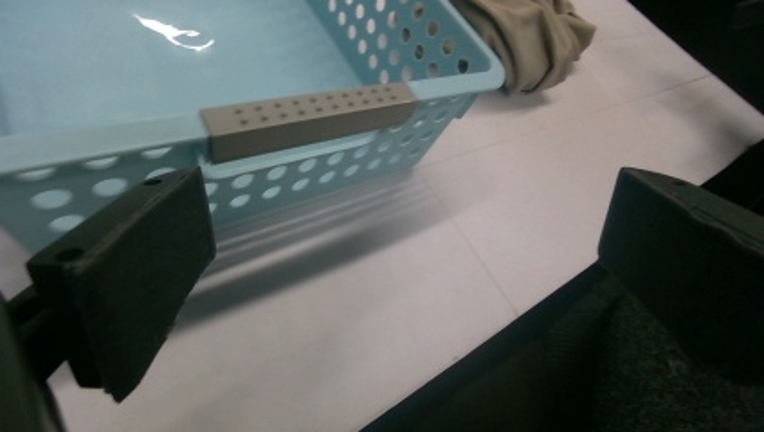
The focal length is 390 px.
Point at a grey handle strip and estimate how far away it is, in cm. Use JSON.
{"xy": [263, 126], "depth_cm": 11.9}
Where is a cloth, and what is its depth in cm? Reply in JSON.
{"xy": [534, 31], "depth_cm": 29.1}
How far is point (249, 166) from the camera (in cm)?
15.1
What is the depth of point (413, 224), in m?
0.23
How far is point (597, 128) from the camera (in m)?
0.36
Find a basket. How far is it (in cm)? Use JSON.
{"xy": [134, 76], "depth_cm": 21.1}
